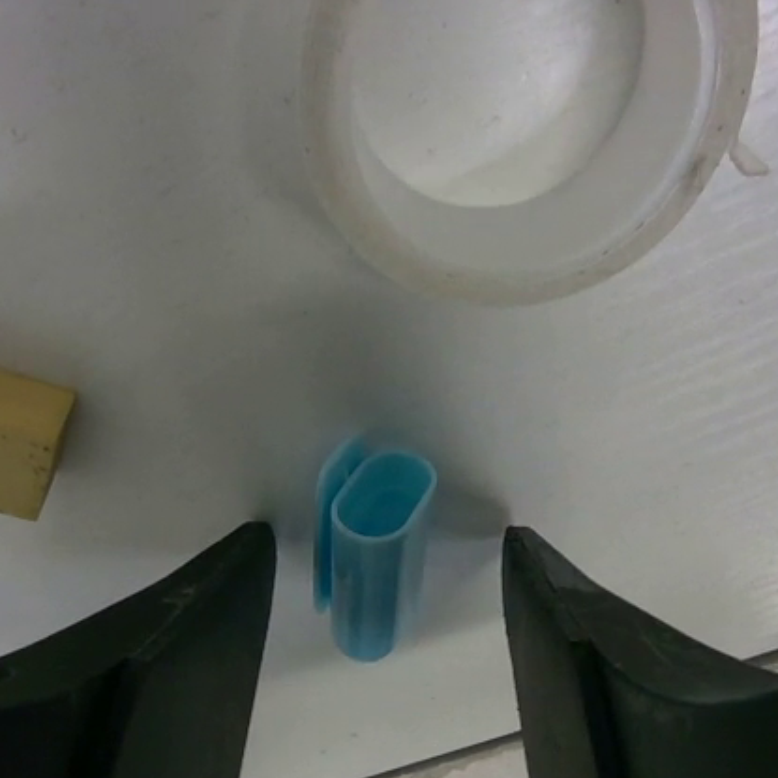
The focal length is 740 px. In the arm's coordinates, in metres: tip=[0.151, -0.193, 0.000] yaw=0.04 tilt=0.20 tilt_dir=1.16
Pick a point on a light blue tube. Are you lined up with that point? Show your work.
Light blue tube: at (381, 503)
Going straight down, the gripper lands at: (384, 536)
Gap right in the image ≈ 0.000 m
Gap up in the image ≈ 0.016 m
Image right, in the arm's axes = (cos(yaw), sin(yaw)) = (cos(0.04), sin(0.04)) = (0.999, 0.040)
Image up, in the arm's axes = (-sin(yaw), cos(yaw)) = (-0.040, 0.999)
Move = gap right × image right + gap up × image up = 0.000 × (0.999, 0.040) + 0.016 × (-0.040, 0.999) = (-0.001, 0.016) m
Target = tip + move = (0.151, -0.193) + (-0.001, 0.016) = (0.150, -0.177) m
Length of the move = √((-0.001)² + 0.016²) = 0.016 m
Lined up (within 0.02 m)? 0.016 < 0.02, so yes
